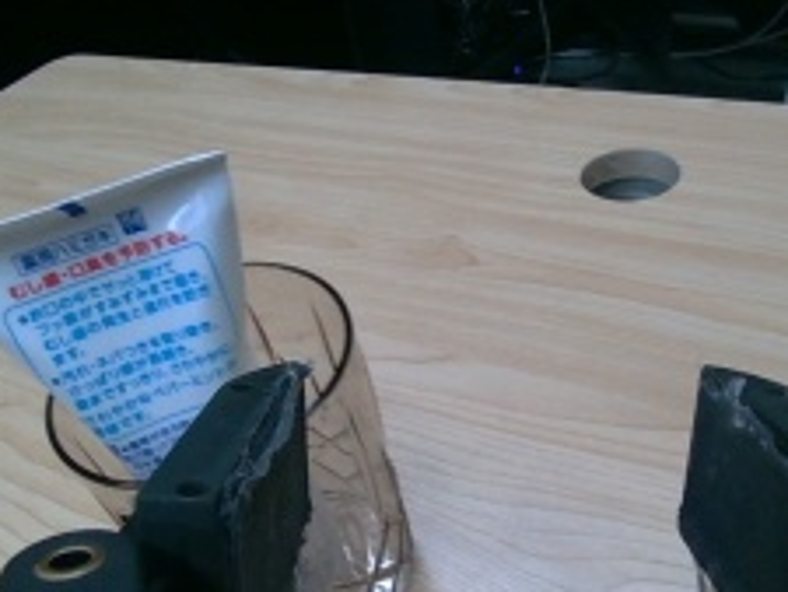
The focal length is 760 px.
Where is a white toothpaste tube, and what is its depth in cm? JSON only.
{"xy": [96, 281], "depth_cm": 14.9}
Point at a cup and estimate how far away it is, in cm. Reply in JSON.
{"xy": [351, 572], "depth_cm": 21.8}
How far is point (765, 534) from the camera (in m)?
0.083
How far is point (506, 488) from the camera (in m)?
0.268
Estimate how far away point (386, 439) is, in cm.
29.4
